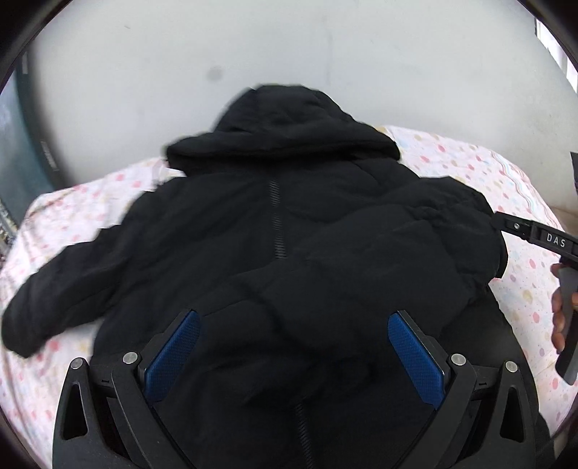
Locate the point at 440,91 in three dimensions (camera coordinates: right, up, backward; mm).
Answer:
(392, 407, -377)

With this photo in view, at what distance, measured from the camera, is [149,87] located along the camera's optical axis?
342 millimetres

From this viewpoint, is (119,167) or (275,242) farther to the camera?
(119,167)

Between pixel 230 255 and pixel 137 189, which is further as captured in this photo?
pixel 137 189

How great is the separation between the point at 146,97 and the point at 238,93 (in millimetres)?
239

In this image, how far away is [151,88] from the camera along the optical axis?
1.134 feet

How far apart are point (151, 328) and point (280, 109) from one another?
0.311m

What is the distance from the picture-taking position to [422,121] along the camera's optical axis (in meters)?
0.457

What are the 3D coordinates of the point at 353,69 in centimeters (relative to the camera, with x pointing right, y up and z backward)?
(13.8, 39.6, -36.7)

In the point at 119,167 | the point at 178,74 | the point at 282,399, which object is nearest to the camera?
the point at 282,399

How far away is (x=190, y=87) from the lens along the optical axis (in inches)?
14.66

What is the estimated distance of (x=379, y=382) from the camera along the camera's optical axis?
14.2 cm

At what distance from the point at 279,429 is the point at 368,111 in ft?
1.994

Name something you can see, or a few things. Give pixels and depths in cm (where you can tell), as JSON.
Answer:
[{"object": "pale wall", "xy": [289, 54]}, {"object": "polka-dot sheet", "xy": [469, 169], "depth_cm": 37.0}, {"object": "black hooded puffer jacket", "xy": [274, 252], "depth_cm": 23.6}]

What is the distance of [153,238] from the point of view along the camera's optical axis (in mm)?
224

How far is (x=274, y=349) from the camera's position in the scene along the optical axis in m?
0.146

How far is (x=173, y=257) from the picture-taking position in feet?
0.725

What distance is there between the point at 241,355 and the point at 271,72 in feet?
1.674
